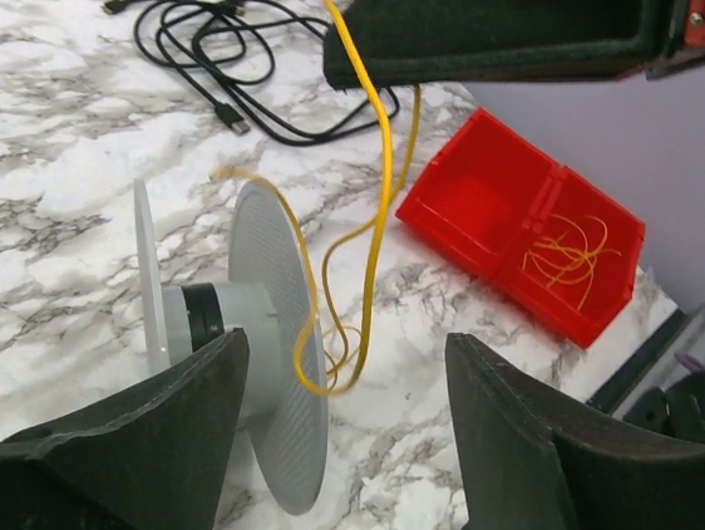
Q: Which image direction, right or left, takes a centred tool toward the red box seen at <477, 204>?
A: right
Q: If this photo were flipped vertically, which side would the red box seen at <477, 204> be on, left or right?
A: right
